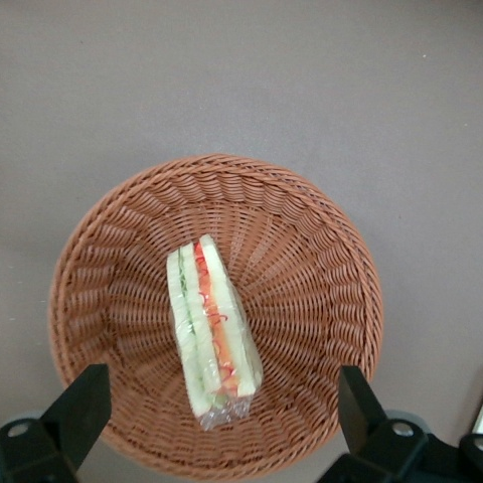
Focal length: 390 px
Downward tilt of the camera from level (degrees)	86
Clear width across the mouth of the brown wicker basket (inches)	10.7
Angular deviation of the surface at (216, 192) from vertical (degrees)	26
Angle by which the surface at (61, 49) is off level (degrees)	0
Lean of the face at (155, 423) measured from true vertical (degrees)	35
